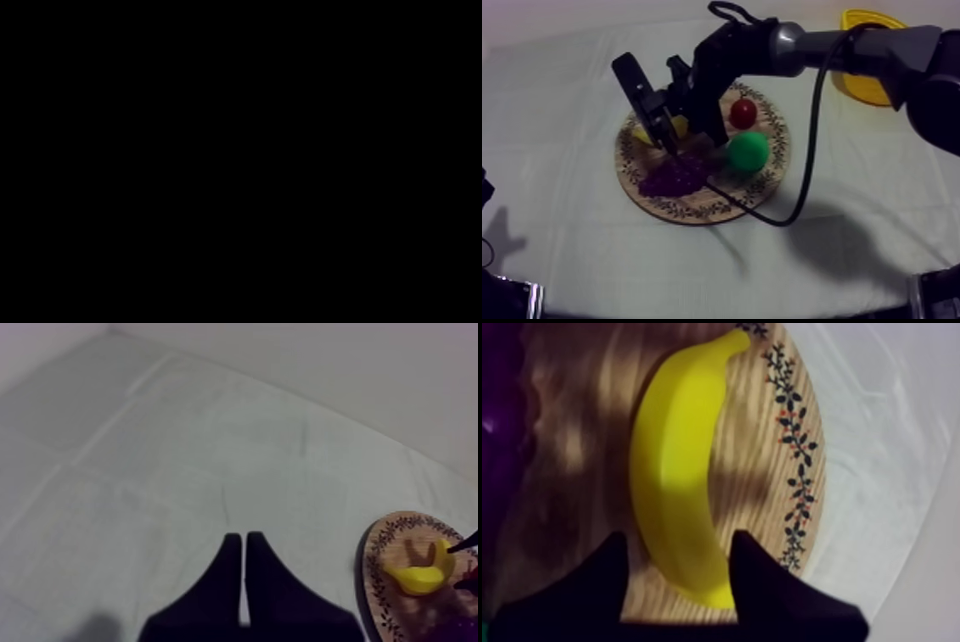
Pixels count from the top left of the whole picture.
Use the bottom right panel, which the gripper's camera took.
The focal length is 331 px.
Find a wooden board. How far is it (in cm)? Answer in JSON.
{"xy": [581, 450], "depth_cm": 13.9}
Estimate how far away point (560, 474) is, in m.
0.138
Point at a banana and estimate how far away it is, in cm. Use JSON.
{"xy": [678, 467], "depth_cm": 12.7}
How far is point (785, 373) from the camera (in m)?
0.170
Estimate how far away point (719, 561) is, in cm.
15.0
